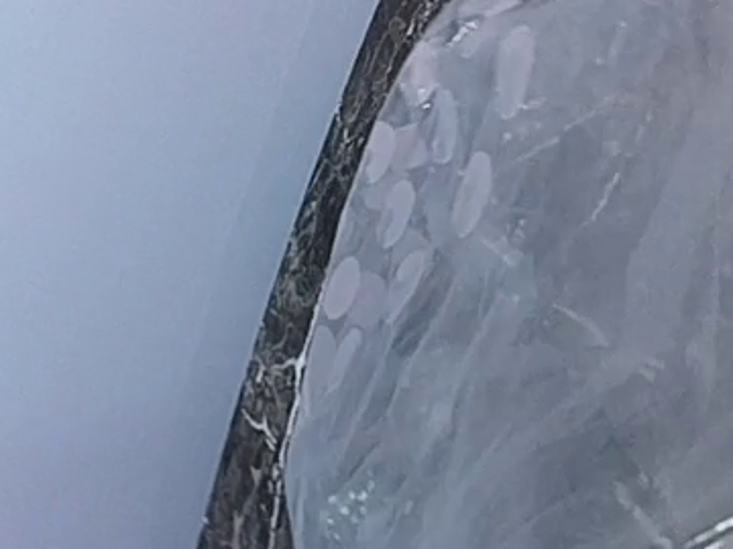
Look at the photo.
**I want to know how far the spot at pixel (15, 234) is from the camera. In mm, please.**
The spot at pixel (15, 234) appears at a camera distance of 502 mm.

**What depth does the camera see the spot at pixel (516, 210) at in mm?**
Seen from the camera, the spot at pixel (516, 210) lies at a depth of 356 mm.

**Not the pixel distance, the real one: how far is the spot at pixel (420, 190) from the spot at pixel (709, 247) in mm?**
From the spot at pixel (420, 190) to the spot at pixel (709, 247) it is 203 mm.

